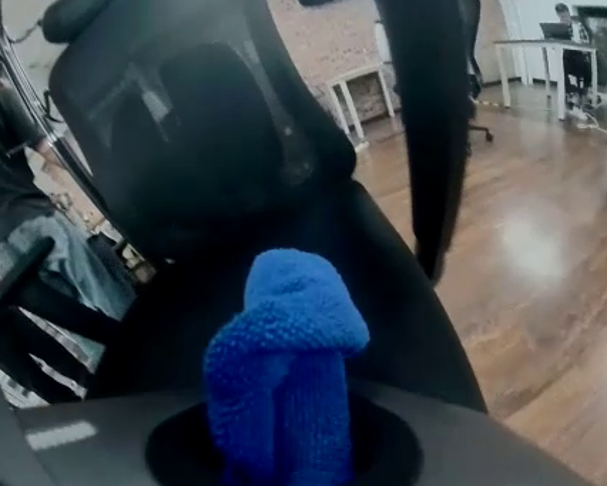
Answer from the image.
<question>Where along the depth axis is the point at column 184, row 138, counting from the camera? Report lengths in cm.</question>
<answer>29.8</answer>
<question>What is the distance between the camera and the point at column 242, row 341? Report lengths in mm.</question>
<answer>57</answer>
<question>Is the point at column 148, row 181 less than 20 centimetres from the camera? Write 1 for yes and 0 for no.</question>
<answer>0</answer>
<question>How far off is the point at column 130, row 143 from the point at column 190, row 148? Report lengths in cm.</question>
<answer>11.8</answer>
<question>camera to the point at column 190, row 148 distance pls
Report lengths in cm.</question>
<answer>30.6</answer>
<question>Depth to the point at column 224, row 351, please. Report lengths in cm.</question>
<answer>5.6</answer>
